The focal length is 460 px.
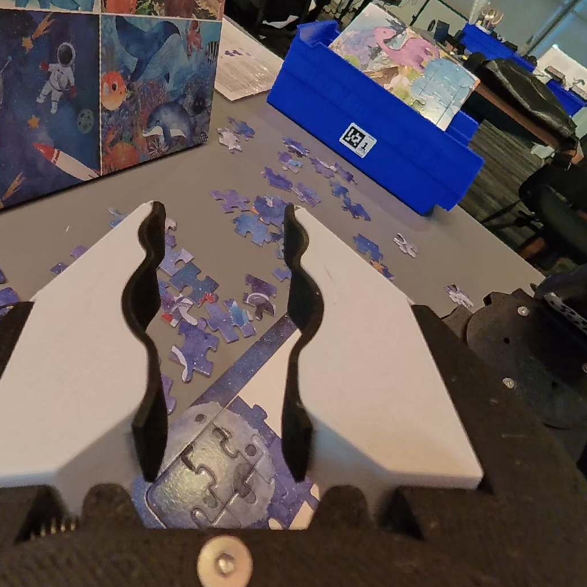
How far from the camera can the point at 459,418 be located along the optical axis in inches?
3.03

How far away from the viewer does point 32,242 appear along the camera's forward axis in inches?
9.98

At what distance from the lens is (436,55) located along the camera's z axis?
2.422 ft

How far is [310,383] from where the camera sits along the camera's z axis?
7.9 cm

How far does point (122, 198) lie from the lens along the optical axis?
323mm

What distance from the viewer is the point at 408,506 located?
66 mm

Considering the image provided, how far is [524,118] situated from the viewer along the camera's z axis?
1.58 metres

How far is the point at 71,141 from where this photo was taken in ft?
0.92

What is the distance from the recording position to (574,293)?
0.23 m
